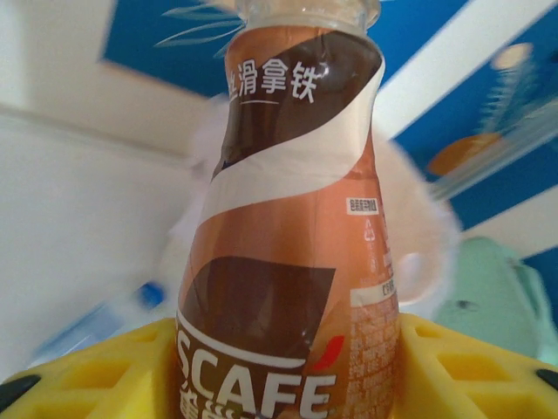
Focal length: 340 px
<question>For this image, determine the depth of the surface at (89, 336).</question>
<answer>~361mm.</answer>
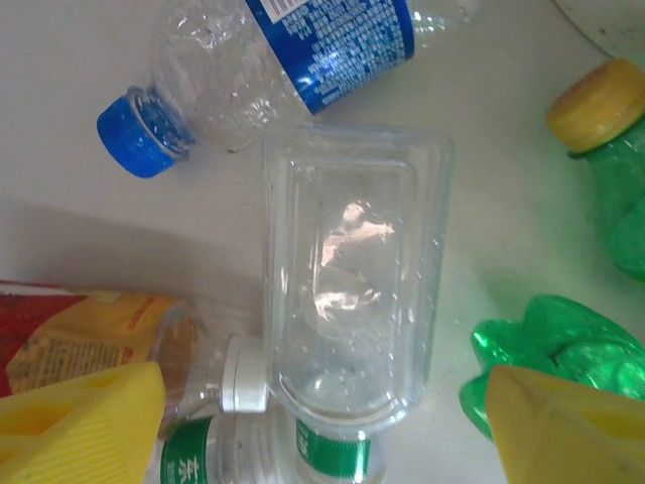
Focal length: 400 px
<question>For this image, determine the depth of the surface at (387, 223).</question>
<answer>~112mm.</answer>
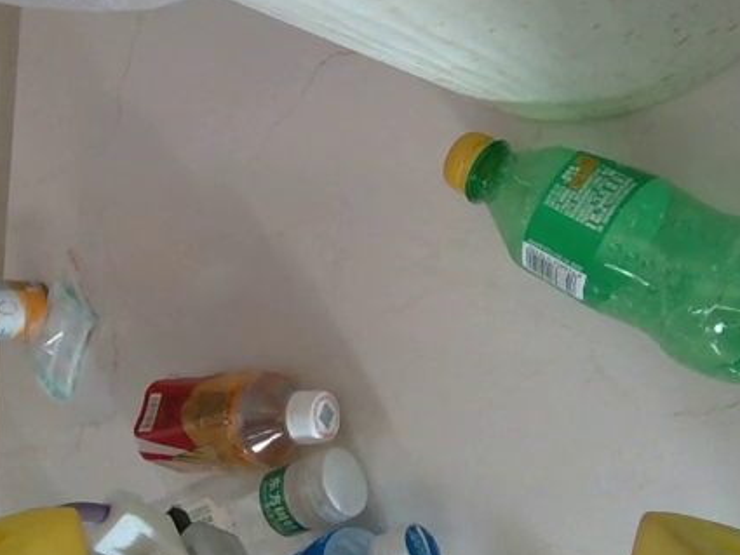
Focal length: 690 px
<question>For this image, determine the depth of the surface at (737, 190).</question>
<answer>~294mm.</answer>
